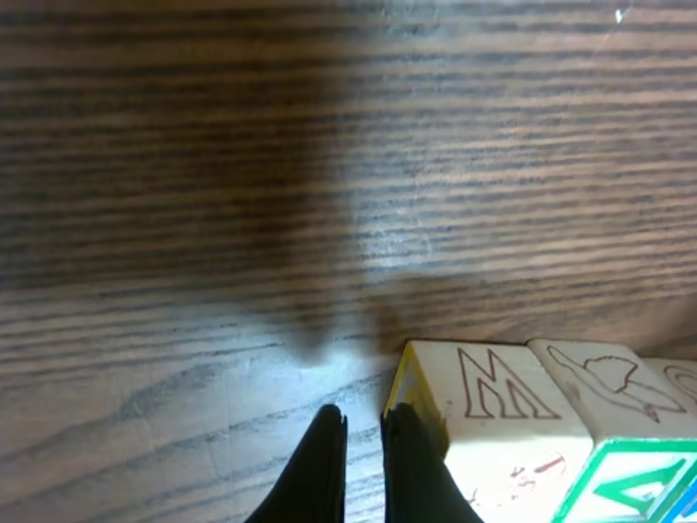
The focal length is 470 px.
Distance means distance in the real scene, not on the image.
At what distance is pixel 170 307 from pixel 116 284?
1.1cm

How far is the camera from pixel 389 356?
0.109m

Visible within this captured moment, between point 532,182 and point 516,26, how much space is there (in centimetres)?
2.9

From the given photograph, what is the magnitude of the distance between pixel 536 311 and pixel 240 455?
0.080 m

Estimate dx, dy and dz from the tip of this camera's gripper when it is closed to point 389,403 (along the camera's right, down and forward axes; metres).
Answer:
(0.008, 0.000, 0.018)

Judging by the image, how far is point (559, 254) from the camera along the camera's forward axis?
0.101 m

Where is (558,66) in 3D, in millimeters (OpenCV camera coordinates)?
(37, -34, 81)

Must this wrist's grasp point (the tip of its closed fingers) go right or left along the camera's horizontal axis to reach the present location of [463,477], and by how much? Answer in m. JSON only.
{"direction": "right", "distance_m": 0.020}

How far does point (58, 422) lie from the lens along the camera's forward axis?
0.105 meters

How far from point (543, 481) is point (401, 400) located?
0.033 m

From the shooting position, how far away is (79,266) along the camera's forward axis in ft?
0.286

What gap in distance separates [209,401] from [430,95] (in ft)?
0.264

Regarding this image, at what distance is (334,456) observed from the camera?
0.072 meters

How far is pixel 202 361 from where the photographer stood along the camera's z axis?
102mm

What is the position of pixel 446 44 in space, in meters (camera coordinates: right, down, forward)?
(0.016, -0.036, 0.077)

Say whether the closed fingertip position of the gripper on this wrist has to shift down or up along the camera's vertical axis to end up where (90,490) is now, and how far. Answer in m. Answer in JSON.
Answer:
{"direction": "down", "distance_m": 0.022}

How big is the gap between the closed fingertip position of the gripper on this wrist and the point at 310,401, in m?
0.020

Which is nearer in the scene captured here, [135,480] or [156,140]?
[156,140]

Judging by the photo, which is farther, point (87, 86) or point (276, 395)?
point (276, 395)

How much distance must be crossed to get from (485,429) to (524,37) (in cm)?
6.9

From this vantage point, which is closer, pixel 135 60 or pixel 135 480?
pixel 135 60

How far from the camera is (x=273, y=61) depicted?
2.94 inches

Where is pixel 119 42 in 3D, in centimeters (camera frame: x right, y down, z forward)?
(-3.4, -3.2, 7.0)

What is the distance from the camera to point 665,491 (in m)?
0.098

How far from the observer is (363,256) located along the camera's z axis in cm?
9.4
